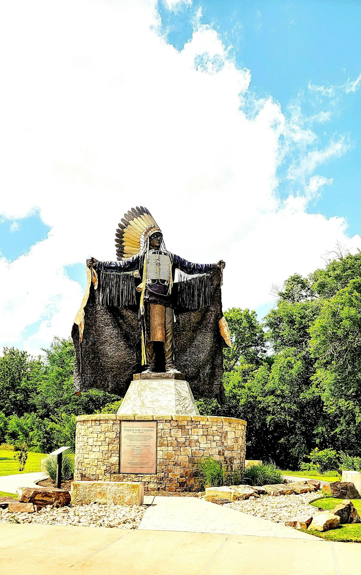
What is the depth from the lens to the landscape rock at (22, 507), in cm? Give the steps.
Edge pixels: (7, 507), (35, 507)
Real span across the view: about 38.8 cm
Span in the image = 35 - 7 = 28 px
Focal length: about 480 px
Distance from the camera = focal length * real span / span in the image = 480 * 38.8 / 28 = 665.1 cm
